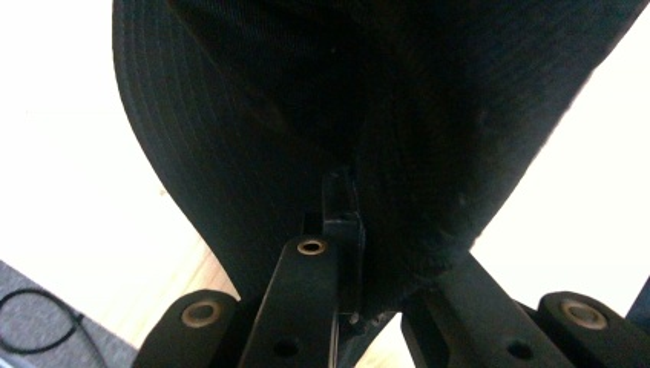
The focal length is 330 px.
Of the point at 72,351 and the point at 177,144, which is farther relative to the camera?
the point at 72,351

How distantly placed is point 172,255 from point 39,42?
5.89 inches

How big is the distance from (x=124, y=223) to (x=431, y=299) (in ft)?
0.61

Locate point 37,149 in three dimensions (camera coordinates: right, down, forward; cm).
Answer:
(-16.8, -2.0, 19.3)

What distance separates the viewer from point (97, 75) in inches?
7.72

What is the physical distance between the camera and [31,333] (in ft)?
2.59

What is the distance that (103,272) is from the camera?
189 mm

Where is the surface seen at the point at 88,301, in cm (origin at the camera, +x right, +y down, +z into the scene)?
(-13.5, 6.6, 18.8)

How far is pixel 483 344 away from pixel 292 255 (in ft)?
0.13

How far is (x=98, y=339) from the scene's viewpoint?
79.0 centimetres

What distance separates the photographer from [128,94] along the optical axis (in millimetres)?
186

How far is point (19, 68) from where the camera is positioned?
0.640 feet

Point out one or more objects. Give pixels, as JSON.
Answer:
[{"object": "hat", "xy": [345, 115]}]

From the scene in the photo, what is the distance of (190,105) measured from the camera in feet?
0.58

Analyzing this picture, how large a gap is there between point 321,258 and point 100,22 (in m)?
0.21

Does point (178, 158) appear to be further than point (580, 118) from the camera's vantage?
No

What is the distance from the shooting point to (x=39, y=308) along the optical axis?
792 mm

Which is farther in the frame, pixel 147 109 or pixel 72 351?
pixel 72 351
